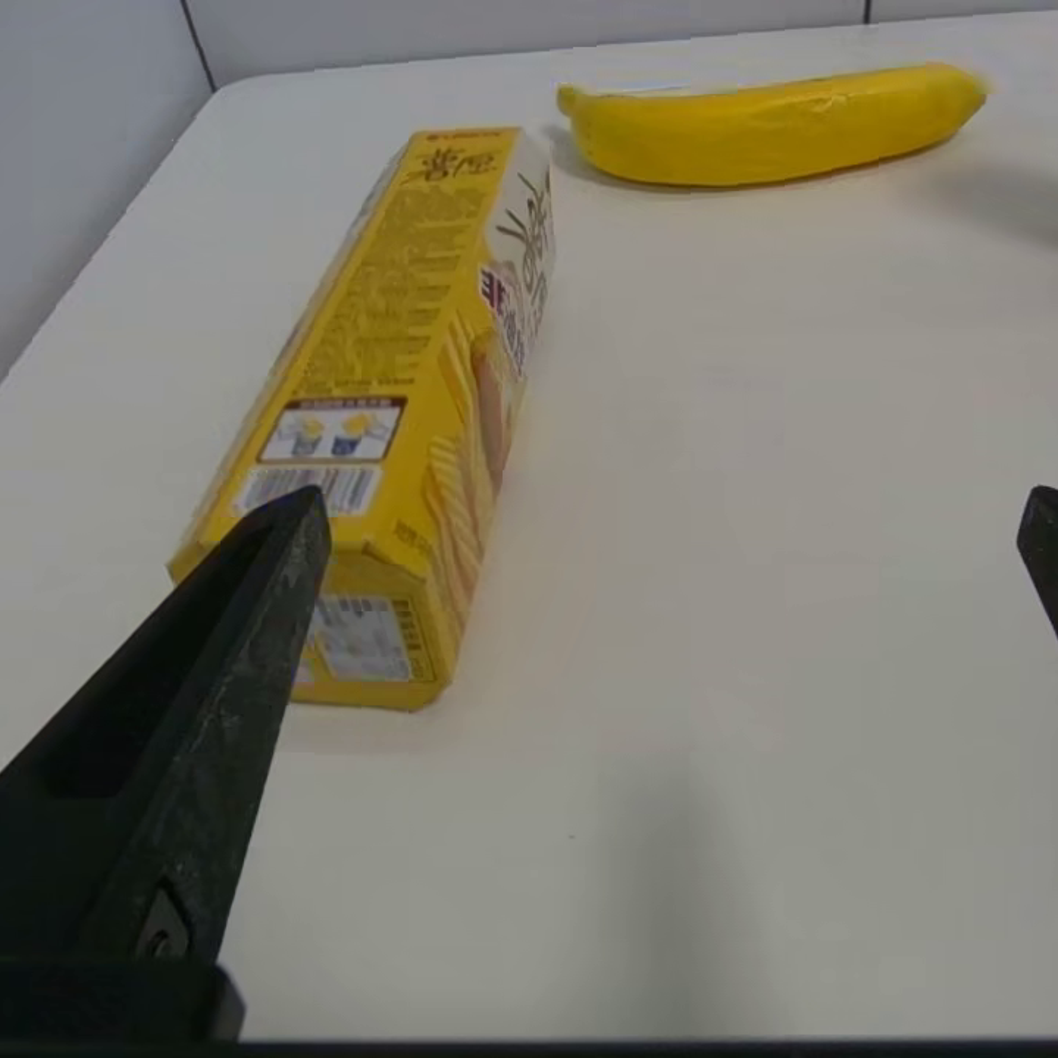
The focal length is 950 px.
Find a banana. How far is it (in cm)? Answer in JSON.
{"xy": [775, 124], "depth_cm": 40.4}
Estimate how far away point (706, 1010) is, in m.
0.190
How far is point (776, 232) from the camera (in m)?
0.397
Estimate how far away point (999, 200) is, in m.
0.401
